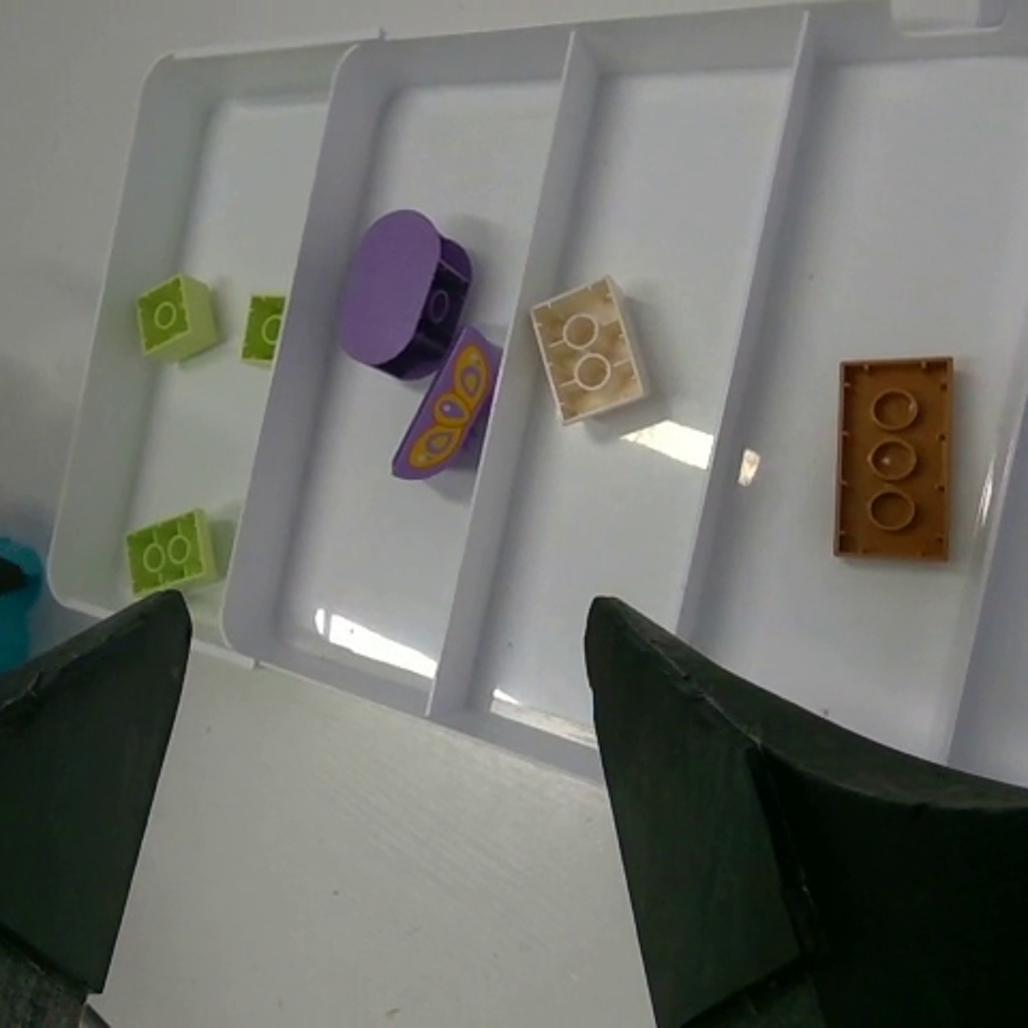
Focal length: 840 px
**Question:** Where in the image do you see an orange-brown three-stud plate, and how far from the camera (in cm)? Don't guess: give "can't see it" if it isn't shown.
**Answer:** (894, 455), 26.5 cm

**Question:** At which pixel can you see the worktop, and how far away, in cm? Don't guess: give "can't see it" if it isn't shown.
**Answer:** (356, 859), 36.0 cm

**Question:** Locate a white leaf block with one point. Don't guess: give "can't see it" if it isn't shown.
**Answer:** can't see it

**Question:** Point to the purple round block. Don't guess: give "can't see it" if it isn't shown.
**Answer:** (407, 322)

